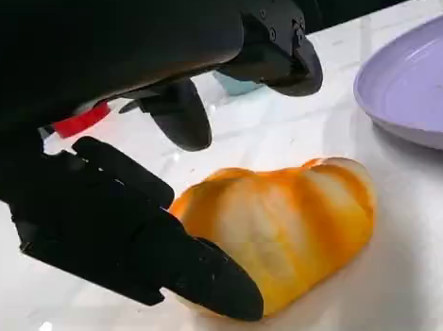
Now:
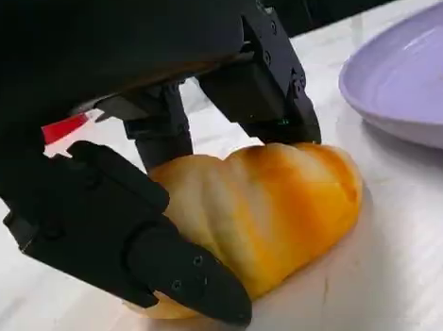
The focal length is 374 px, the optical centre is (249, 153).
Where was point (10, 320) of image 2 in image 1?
[80, 289]
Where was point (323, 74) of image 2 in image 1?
[336, 76]
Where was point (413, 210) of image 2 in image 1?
[415, 199]
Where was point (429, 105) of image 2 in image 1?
[430, 111]
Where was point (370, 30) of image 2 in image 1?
[377, 34]
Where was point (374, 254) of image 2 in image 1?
[385, 233]
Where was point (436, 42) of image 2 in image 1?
[437, 53]
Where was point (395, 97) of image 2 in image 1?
[401, 103]
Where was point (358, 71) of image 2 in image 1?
[369, 79]
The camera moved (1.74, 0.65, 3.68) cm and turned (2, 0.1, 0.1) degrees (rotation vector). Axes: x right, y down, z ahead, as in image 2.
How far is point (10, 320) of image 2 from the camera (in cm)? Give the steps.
Same point in image 1: (80, 289)
Lens distortion: small
With the camera's turn undone = (80, 289) rotated by (-2, -0.1, -0.1) degrees = (77, 304)
Disparity in x = 77 - 10 = 67 px
Pixels from centre = 77 - 249 = -172 px
Depth = (focal length · move right - pixels from centre · move ahead) / disparity = (374 · 1.74 - (-172) · 3.68) / 67 = (650.76 - (-632.96)) / 67 = 1283.72 / 67 = 19.2 cm
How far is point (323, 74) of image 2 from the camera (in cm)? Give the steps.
Same point in image 1: (336, 76)
Lens distortion: small
With the camera's turn undone = (336, 76) rotated by (-2, -0.1, -0.1) degrees = (335, 89)
Disparity in y = 89 - 74 = 15 px
Pixels from centre = 89 - 153 = -64 px
Depth = (focal length · move down - pixels from centre · move ahead) / disparity = (374 · 0.65 - (-64) · 3.68) / 15 = (243.1 - (-235.52)) / 15 = 478.62 / 15 = 31.9 cm
